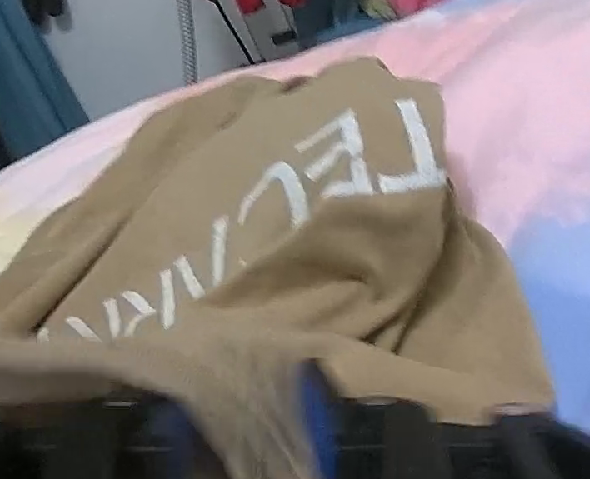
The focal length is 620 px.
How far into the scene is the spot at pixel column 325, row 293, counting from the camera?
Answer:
20.8 centimetres
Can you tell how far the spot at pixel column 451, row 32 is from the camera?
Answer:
46.8 centimetres
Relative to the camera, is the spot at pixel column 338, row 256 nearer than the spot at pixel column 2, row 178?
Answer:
yes
